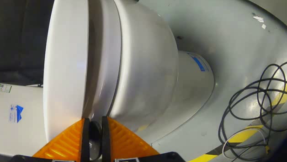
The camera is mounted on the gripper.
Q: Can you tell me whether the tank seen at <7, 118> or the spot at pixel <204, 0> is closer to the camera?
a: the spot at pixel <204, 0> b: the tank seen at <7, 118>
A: b
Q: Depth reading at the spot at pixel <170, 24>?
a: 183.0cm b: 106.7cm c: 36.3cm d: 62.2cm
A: d
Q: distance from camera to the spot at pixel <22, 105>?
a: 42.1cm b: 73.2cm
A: a
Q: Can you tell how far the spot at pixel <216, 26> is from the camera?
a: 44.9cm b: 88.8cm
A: a
